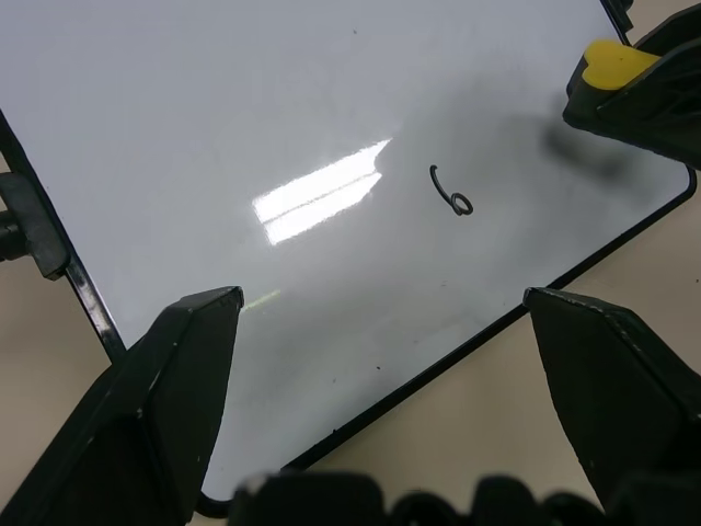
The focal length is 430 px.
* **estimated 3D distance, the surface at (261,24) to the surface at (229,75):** 2.5 cm.
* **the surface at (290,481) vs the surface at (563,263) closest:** The surface at (290,481).
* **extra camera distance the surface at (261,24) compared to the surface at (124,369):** 9.6 cm.
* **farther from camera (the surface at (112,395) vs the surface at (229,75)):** The surface at (229,75).
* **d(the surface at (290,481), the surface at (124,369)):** 3.2 cm.
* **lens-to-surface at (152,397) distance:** 6.0 cm.
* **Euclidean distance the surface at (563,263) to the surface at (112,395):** 18.4 cm.
